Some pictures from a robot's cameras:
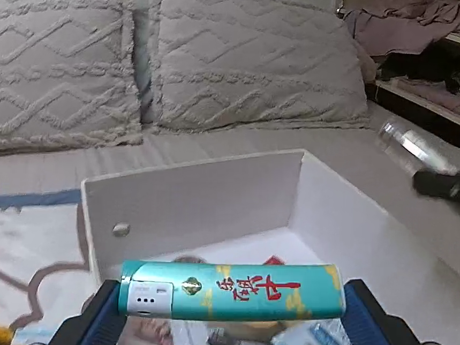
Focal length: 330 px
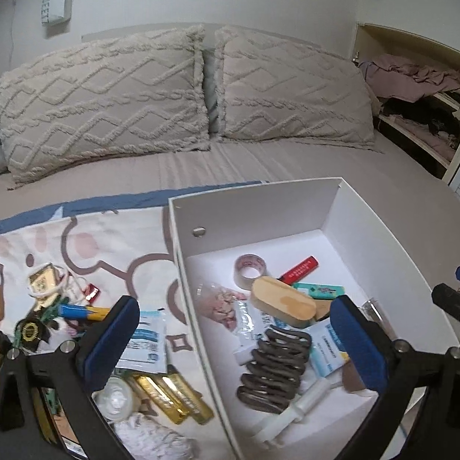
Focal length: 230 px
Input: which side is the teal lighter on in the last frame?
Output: right
